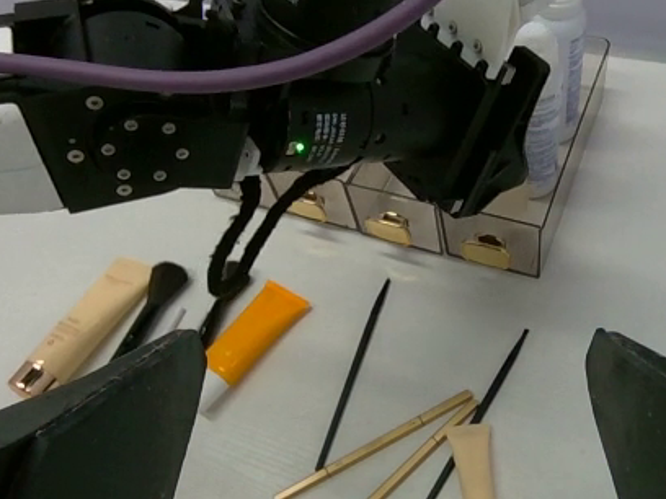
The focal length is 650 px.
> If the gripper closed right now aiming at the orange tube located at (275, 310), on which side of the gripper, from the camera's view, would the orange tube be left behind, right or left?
Left.
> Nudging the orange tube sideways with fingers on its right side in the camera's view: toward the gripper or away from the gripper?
Away from the gripper.
